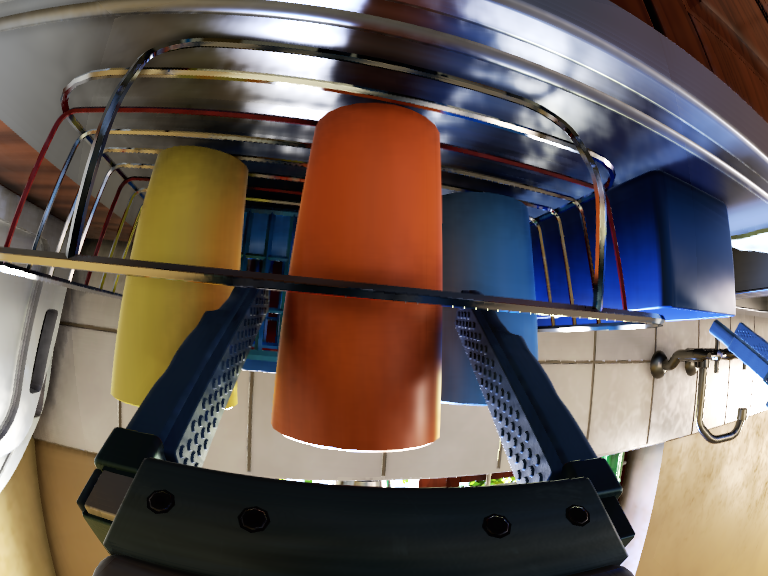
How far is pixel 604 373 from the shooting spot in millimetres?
706

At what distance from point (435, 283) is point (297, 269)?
0.050 metres

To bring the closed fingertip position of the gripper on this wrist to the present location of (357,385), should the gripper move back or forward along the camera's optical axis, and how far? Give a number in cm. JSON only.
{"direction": "back", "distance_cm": 4.4}

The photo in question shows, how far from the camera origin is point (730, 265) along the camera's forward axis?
20.6cm

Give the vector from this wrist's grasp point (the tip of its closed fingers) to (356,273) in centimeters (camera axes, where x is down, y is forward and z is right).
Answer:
(-1.0, -3.8, -0.1)

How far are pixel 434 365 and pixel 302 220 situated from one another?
0.073 metres

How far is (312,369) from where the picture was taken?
0.419ft

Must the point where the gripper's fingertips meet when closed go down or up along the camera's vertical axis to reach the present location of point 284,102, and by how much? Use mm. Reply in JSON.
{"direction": "up", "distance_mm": 95}

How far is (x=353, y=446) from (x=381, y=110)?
0.120 meters

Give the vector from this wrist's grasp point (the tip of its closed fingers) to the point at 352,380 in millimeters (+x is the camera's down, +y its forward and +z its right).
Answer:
(25, -44, -2)

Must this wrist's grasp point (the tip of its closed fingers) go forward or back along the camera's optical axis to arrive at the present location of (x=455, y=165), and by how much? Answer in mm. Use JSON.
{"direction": "forward", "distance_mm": 68}

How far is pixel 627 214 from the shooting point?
8.54 inches

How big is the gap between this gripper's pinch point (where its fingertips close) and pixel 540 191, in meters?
0.126

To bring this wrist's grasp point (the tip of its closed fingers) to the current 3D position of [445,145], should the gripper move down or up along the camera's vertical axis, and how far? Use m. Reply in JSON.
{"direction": "up", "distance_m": 0.071}

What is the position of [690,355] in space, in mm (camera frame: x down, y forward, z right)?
(142, 656, 643)

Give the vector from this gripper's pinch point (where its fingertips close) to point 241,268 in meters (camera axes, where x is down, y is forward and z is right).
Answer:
(-0.018, 0.094, -0.090)

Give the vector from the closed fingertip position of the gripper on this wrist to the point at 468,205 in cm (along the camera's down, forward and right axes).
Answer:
(-5.3, 5.7, 5.7)

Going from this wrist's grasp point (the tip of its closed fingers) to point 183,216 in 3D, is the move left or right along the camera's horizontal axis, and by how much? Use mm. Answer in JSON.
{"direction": "left", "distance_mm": 88}

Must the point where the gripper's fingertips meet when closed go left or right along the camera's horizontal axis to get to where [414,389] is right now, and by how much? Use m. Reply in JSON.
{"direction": "right", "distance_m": 0.019}

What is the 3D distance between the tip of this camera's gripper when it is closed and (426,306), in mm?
38
